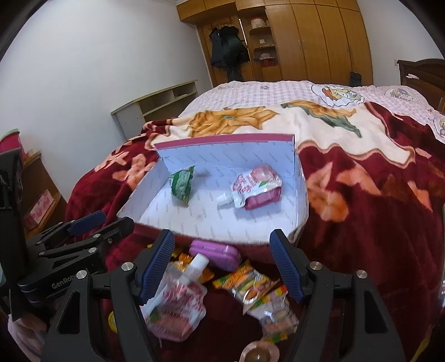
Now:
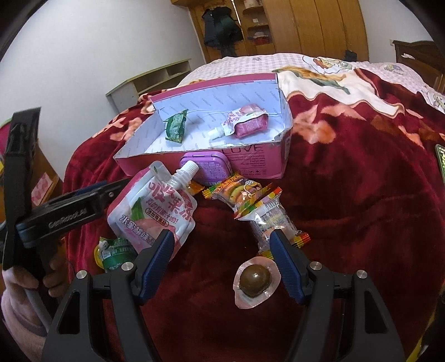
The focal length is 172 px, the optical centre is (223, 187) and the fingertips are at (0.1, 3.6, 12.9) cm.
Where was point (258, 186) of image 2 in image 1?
[267, 283]
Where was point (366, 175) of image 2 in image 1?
[374, 269]
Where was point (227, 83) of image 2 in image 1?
[238, 141]
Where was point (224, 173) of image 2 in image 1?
[235, 267]
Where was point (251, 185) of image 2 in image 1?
[260, 281]
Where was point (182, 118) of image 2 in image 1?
[189, 176]
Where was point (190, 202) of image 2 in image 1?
[201, 290]
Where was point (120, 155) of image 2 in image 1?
[123, 213]
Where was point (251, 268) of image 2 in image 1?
[255, 351]
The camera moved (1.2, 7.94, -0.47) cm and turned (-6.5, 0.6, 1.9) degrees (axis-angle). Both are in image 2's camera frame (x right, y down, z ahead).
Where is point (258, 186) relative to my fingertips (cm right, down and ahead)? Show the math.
Same point in image 1: (267, 283)
Lens distortion: too large to triangulate
Depth ≈ 16.7 cm
Right of the camera = (x - centre x) × depth / focal length = (258 - 223) × 16.7 / 172 = 3.4 cm
Down from the camera = (y - centre y) × depth / focal length = (186 - 187) × 16.7 / 172 = -0.1 cm
Offset = (right, down, depth) - fingertips = (3.4, -0.1, 16.7) - (0.1, 3.6, 12.9) = (3.3, -3.7, 3.8) cm
Between the fingers? no
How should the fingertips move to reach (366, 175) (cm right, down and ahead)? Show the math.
Same point in image 1: (374, 269)
Lens distortion: too large to triangulate
Depth ≈ 13.1 cm
Right of the camera ≈ 14.8 cm
Down from the camera ≈ -1.2 cm
Offset = (right, down, depth) - fingertips = (14.8, -1.2, 13.1) - (0.1, 3.6, 12.9) = (14.7, -4.8, 0.2) cm
Between the fingers? no
